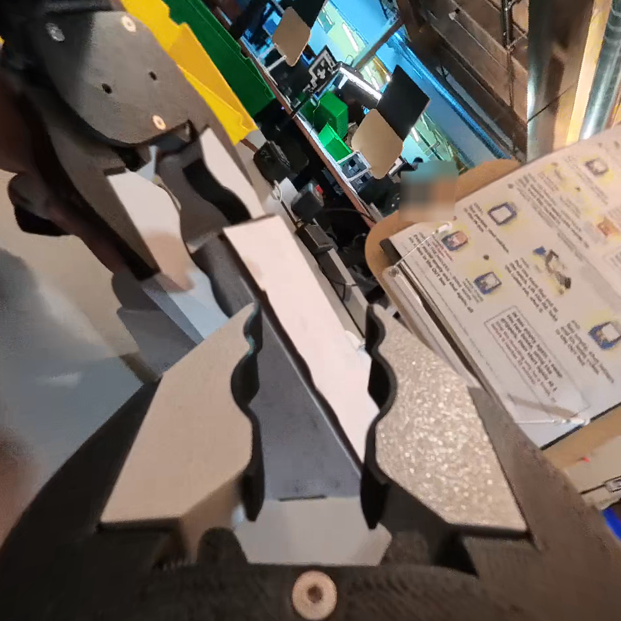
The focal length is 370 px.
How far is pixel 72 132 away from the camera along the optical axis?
0.146 meters

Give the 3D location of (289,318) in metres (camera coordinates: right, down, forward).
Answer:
(-0.010, 0.005, 0.179)

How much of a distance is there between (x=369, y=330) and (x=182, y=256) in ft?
0.312

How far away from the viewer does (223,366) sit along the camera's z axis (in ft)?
0.320

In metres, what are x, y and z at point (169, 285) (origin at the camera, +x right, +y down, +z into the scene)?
(-0.061, -0.010, 0.165)

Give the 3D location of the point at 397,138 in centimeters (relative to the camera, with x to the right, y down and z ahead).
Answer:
(47.3, -90.8, 207.6)

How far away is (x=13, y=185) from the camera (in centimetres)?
18.7

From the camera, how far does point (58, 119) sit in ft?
0.467

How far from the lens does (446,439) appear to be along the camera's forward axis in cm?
7.5

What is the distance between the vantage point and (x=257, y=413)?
19.8 centimetres

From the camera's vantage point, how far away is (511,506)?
6.2cm

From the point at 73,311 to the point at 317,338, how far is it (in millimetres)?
164

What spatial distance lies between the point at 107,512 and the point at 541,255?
48.6 centimetres

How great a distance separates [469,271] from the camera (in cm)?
43.2

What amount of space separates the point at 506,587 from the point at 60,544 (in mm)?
68

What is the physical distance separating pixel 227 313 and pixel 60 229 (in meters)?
0.109

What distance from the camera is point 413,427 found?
0.256 ft

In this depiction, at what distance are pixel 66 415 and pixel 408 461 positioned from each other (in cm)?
19.5
